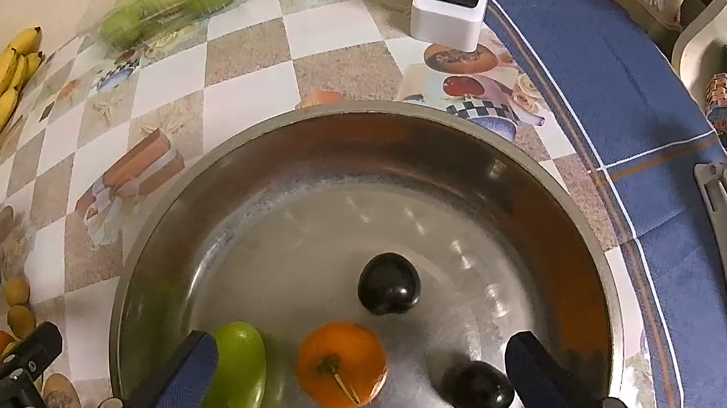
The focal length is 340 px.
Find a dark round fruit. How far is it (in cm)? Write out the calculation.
Pixel: (389, 280)
Opposite edges: (358, 283), (420, 283)
Size in pixels = 420 - 358 = 62 px
Physical size ≈ 2.6 cm
Depth = focal length · physical size / size in pixels = 340 · 2.6 / 62 = 14.3 cm
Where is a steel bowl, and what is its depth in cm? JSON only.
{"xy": [266, 234], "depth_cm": 17.1}
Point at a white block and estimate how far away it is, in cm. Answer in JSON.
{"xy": [436, 21], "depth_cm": 19.2}
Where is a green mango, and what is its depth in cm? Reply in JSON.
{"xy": [232, 402], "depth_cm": 12.4}
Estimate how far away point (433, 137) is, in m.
0.16
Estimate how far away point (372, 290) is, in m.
0.14
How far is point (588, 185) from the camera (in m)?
0.17
